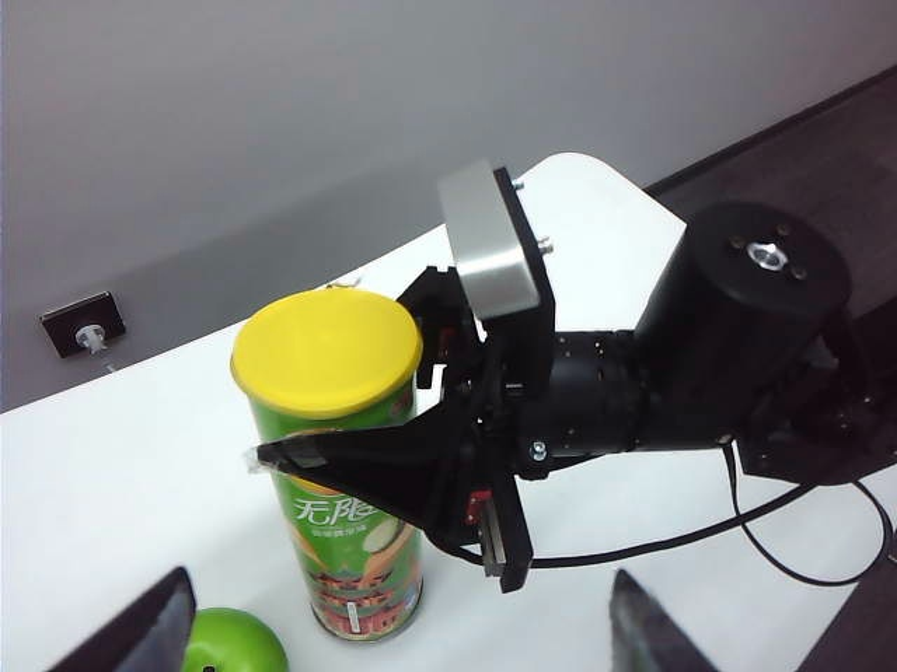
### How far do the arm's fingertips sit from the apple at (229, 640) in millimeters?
Approximately 261mm.

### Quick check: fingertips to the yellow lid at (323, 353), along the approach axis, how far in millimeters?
Around 142mm forward.

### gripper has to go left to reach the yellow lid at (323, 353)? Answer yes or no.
yes

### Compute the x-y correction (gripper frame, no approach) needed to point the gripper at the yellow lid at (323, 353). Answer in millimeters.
Go 44mm left and 42mm down.

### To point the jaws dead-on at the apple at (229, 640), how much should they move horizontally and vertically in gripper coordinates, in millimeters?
Move 104mm left and 199mm down.

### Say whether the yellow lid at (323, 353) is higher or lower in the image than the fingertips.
In the image, the yellow lid at (323, 353) appears higher than the fingertips.

